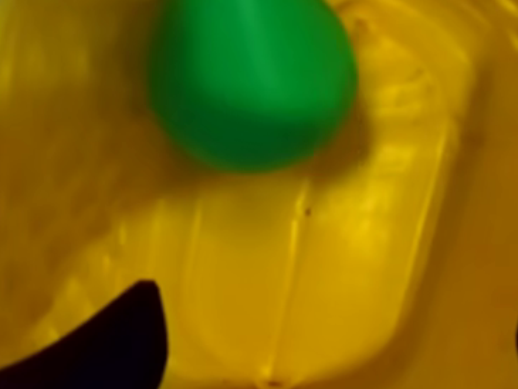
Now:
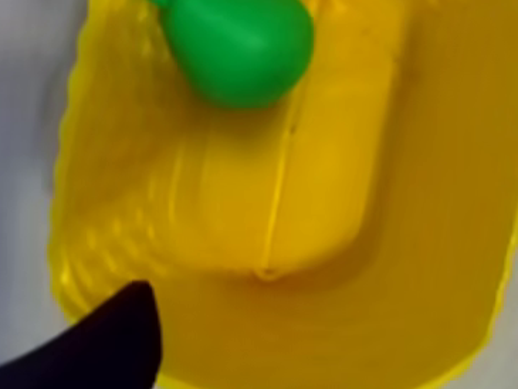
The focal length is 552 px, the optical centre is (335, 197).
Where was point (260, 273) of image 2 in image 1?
[262, 386]
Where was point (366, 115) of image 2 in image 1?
[410, 190]
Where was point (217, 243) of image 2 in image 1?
[208, 348]
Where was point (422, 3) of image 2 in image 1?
[499, 43]
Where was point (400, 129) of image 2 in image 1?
[454, 211]
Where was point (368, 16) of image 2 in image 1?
[420, 53]
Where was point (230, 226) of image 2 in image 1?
[224, 328]
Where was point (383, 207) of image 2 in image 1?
[424, 309]
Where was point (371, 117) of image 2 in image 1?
[415, 192]
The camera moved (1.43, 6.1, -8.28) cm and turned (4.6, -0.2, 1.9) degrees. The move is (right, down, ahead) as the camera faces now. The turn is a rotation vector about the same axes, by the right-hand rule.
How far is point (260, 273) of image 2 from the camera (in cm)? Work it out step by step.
Match in image 1: (262, 386)
Lens distortion: too large to triangulate
Estimated depth ≈ 31.6 cm
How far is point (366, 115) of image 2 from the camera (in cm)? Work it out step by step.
Match in image 1: (410, 190)
Lens distortion: small
Without the rotation = (410, 190) rotated by (-4.6, 0.2, -1.9) degrees = (413, 232)
Disparity in y = 232 − 115 = 117 px
Pixels from centre = 232 − 197 = 35 px
Depth = (focal length × move down − pixels from centre × move ahead) ÷ disparity = (552 × 6.1 − 35 × (-8.28)) ÷ 117 = (3367.2 − (-289.8)) ÷ 117 = 3657 ÷ 117 = 31.3 cm
